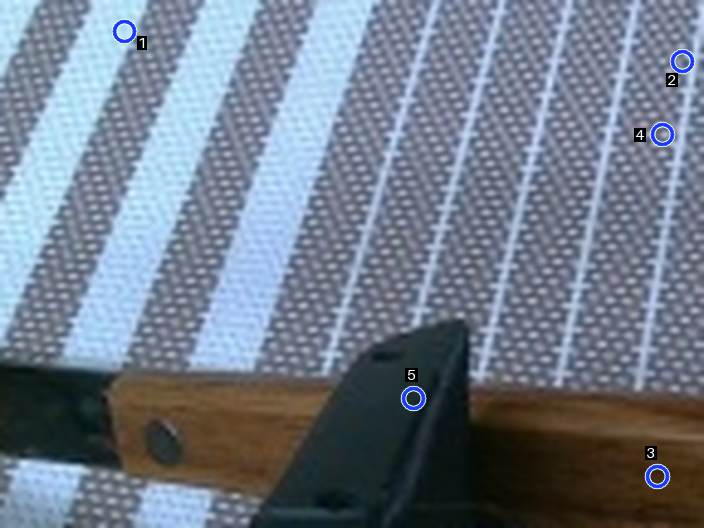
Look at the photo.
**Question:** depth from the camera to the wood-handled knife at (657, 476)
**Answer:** 3.6 in

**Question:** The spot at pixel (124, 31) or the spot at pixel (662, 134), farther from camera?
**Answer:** The spot at pixel (124, 31)

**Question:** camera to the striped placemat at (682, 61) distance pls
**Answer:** 7.4 in

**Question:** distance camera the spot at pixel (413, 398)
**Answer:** 3.4 in

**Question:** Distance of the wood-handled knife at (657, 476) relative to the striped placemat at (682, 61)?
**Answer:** 4.6 in

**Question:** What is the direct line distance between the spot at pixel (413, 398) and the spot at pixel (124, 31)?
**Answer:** 6.2 in

